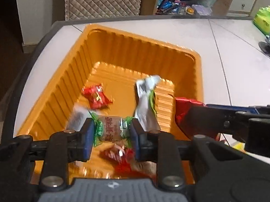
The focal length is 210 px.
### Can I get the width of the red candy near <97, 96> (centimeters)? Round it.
About 3 cm.

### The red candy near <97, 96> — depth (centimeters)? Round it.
About 32 cm.

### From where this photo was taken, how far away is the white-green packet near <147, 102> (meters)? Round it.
About 0.31 m.

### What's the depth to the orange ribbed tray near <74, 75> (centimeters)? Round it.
About 31 cm.

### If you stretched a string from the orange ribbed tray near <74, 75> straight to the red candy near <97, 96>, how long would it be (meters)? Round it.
About 0.05 m.

